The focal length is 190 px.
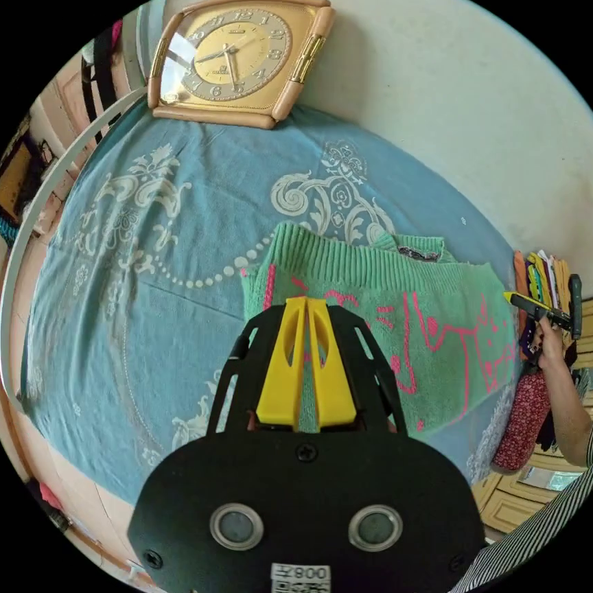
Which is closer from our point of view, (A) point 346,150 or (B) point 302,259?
(B) point 302,259

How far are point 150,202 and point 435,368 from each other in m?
0.730

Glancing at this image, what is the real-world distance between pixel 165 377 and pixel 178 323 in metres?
0.109

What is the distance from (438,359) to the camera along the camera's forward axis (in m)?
0.329

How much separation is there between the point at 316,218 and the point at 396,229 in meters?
0.221

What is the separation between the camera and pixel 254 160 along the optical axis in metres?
0.414

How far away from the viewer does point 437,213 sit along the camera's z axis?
506 mm

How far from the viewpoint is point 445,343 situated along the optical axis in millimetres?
345

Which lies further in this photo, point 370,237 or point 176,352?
point 370,237

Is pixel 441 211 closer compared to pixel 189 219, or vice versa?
pixel 189 219

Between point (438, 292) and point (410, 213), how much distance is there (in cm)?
25.4

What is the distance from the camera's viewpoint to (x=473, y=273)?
44.1 centimetres

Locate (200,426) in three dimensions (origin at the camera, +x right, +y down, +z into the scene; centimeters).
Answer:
(-18.9, 24.4, 29.0)

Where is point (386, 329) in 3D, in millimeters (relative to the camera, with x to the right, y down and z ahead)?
(171, 61, 340)

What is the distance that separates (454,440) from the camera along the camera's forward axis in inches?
15.10

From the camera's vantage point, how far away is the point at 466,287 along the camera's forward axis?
0.406 meters

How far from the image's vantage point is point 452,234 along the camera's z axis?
50.6cm

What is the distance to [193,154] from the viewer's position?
386 mm

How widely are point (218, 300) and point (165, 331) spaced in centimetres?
12.2

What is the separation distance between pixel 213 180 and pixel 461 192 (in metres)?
0.947

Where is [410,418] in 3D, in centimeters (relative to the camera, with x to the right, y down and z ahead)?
(21.2, 22.6, 27.5)
